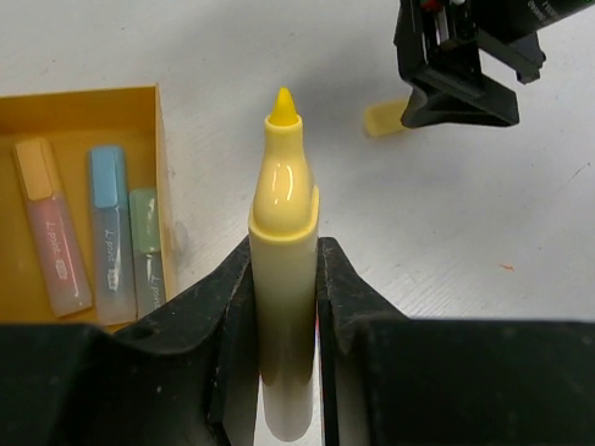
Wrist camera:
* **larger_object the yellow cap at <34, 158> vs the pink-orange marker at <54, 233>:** The pink-orange marker
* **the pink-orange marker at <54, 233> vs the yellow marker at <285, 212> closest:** The yellow marker
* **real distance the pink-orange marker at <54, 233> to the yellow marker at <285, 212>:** 25 centimeters
